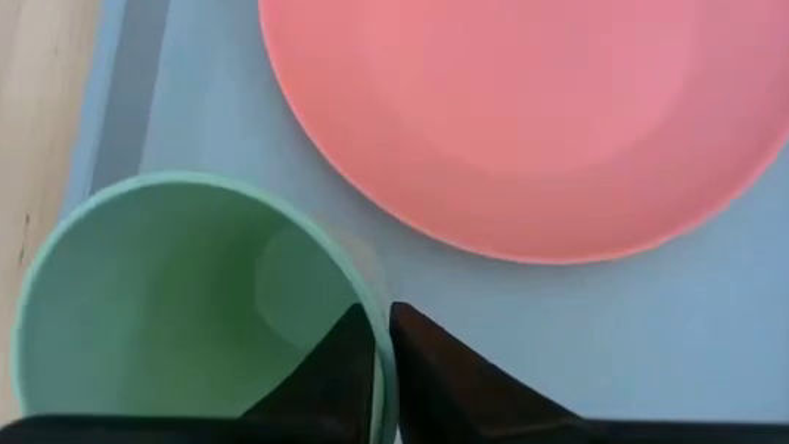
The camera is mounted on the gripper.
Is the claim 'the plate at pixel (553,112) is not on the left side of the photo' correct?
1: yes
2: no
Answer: 1: yes
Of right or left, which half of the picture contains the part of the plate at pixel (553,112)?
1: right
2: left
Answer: 1: right
